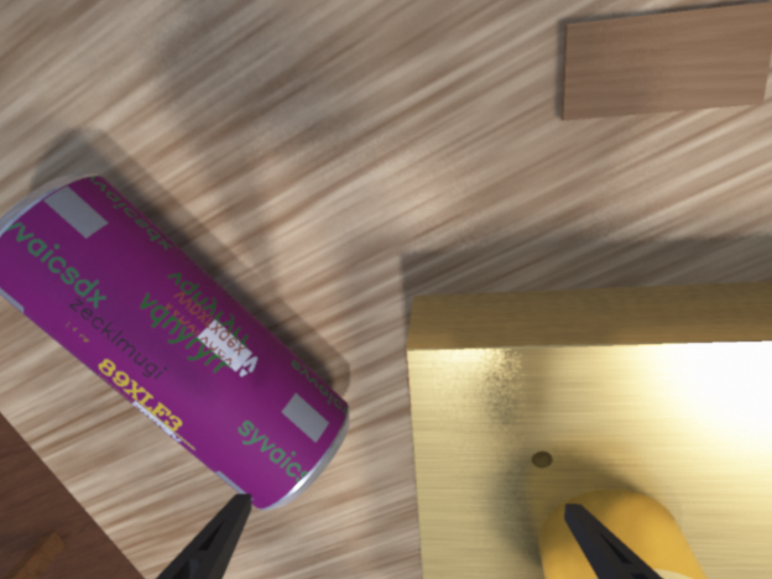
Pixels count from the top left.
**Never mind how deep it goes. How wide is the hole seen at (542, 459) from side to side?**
0.3 inches

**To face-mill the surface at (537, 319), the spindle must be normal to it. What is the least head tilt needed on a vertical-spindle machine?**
90°

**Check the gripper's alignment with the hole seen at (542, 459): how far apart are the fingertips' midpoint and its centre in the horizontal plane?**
1.7 inches

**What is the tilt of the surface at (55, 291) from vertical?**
82°

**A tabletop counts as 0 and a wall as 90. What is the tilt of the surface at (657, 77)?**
0°

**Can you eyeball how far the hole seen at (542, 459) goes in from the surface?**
0.2 inches

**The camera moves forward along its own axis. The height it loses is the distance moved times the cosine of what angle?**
21°

